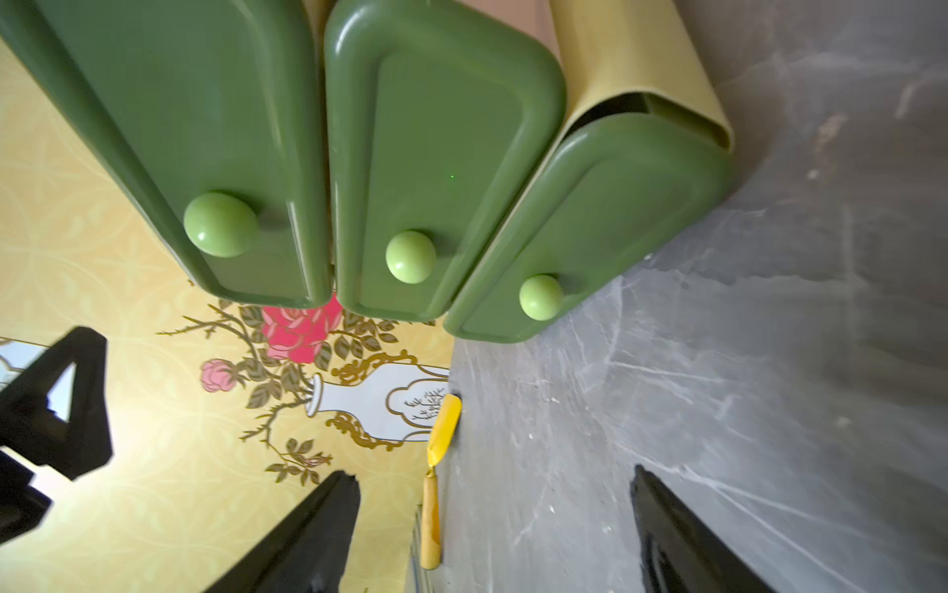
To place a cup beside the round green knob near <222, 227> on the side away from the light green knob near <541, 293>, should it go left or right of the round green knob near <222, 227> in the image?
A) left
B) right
A
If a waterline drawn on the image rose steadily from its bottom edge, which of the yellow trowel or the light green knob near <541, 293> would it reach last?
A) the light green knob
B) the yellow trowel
A
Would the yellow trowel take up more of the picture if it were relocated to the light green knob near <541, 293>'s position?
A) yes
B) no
A
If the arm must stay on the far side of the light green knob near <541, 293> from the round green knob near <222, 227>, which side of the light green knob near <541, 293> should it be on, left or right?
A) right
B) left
A
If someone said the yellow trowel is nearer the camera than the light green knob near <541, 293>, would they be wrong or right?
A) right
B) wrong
B
